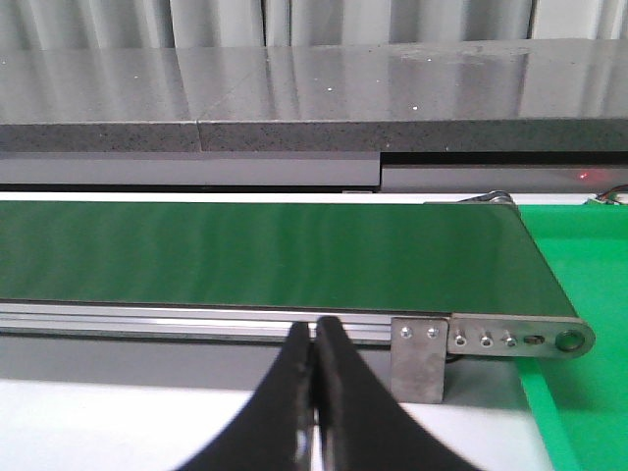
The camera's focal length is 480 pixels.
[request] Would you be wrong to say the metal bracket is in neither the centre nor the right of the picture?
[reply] Yes.
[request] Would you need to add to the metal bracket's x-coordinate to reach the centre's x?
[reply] No.
